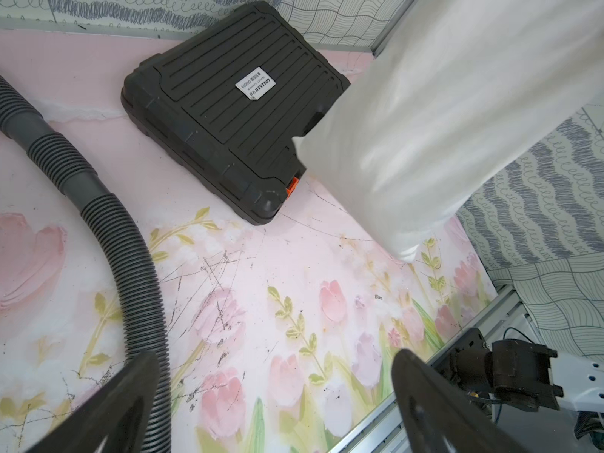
what's the side-to-side gap from the fingers to the black ribbed tool case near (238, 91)
(in millimeters) Format: JSON Use signs: + is right. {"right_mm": -59}
Can you tell how far the black ribbed tool case is from the camera in millimeters? Format: JSON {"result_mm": 410}
